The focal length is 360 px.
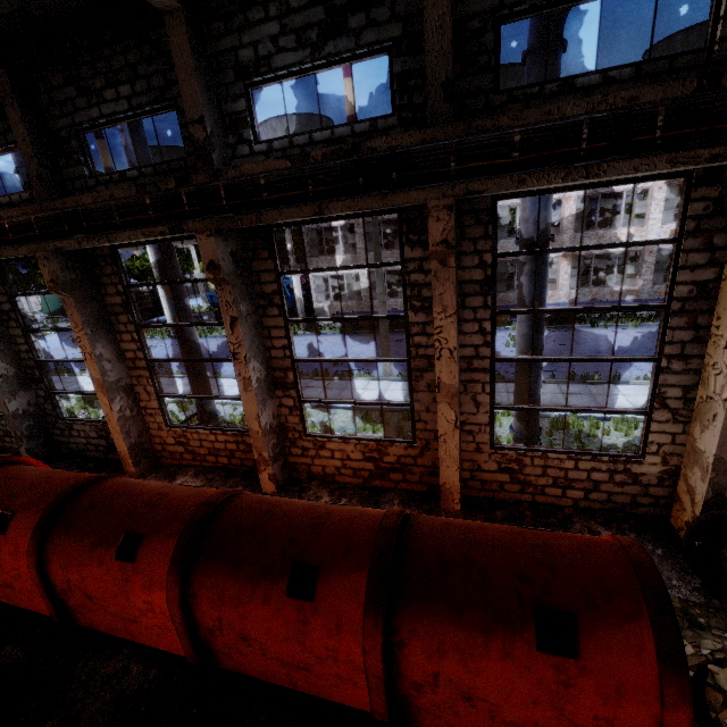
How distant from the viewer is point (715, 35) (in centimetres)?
502

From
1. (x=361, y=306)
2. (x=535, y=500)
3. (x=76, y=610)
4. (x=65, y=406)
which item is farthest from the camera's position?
(x=361, y=306)

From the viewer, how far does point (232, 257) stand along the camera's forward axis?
7559mm

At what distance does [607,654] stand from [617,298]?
24.9m

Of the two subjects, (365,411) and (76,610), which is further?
(365,411)

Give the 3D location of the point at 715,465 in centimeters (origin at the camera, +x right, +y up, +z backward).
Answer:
(587, -170, -607)

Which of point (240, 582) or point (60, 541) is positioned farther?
point (60, 541)

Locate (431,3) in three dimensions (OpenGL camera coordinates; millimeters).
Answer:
(985, 5239, -5297)

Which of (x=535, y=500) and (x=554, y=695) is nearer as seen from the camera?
(x=554, y=695)

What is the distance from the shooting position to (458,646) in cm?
410

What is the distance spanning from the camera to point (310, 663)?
4.84m

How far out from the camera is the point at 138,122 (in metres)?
9.04

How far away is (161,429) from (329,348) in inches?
533

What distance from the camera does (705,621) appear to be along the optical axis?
555 cm

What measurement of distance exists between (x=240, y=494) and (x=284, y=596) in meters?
2.05

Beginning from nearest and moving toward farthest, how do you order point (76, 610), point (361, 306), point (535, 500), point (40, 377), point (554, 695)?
point (554, 695) → point (76, 610) → point (535, 500) → point (40, 377) → point (361, 306)

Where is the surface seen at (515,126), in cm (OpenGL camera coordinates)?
(216, 338, -518)

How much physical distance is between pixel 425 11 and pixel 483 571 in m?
7.76

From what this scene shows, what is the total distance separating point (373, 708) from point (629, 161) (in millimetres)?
7973

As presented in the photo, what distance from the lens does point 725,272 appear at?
576cm

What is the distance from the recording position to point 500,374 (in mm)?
15930

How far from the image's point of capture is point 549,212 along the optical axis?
710cm

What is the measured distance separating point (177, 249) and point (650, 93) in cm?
6415
